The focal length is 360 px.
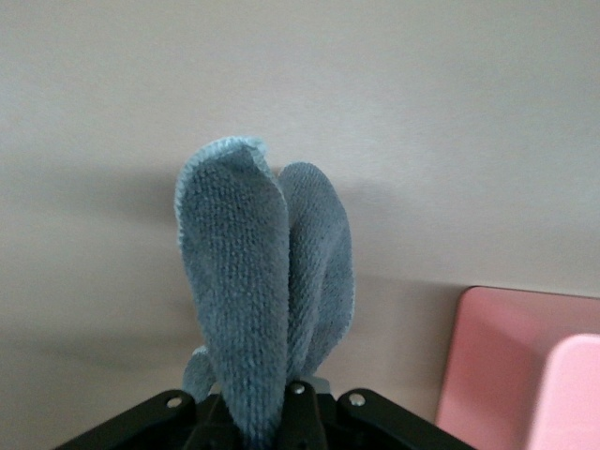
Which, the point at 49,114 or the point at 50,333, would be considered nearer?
the point at 49,114

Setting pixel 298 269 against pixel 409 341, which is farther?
pixel 409 341

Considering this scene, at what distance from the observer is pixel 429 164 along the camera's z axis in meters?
0.247

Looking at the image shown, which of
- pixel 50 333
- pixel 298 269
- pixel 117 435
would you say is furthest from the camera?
pixel 50 333

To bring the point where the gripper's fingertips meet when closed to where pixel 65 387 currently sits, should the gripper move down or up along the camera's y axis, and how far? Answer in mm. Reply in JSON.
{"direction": "down", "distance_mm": 56}

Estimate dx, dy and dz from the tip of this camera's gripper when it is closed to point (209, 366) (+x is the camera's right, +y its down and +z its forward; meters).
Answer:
(-0.033, 0.006, 0.005)

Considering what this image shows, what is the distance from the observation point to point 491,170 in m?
0.250

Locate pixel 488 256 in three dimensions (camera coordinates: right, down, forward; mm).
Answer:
(134, 21, 258)

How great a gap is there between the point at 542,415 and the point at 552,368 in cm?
2.3

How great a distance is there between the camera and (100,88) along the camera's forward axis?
0.230m

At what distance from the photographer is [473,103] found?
24.2cm

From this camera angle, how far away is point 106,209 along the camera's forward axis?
0.241 m

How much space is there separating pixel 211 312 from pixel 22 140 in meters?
0.215

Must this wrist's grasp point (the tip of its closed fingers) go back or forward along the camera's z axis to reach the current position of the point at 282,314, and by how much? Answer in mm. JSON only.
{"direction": "back", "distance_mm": 52}

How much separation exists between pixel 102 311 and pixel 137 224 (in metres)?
0.067

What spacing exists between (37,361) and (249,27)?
0.890 ft

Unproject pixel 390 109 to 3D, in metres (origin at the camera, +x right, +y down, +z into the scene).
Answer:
(0.059, -0.078, 0.240)

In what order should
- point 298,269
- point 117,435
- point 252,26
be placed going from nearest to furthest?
point 117,435
point 298,269
point 252,26

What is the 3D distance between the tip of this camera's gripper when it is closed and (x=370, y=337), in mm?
118

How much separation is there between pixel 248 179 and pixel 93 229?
0.178 meters

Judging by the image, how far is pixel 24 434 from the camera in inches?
10.29

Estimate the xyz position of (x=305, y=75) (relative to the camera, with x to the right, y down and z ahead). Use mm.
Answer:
(2, -98, 235)

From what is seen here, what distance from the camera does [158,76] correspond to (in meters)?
0.231

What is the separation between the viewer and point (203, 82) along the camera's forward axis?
0.232 meters

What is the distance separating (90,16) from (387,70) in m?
0.190

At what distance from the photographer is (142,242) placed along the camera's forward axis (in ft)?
0.806

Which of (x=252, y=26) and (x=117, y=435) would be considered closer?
(x=117, y=435)
